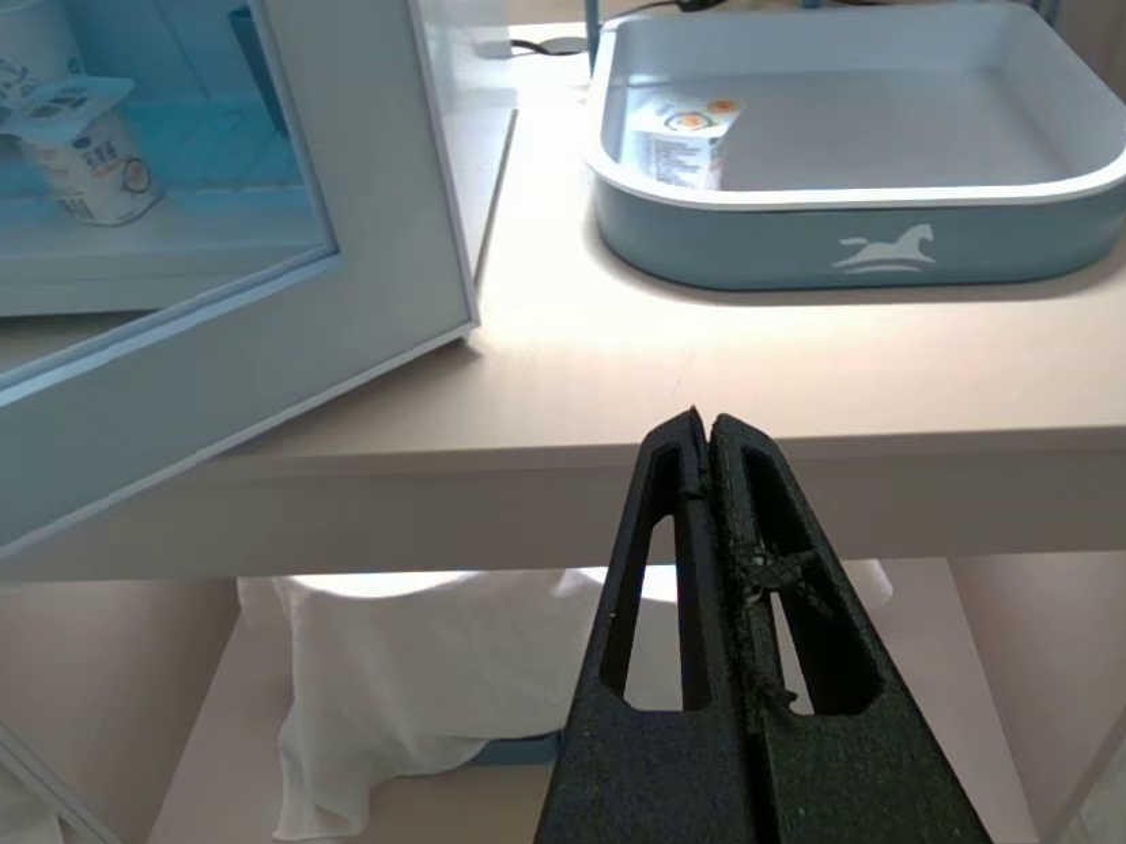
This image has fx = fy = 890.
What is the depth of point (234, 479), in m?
0.452
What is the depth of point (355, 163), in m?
0.401
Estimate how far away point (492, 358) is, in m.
0.490
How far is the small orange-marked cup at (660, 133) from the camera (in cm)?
54.0
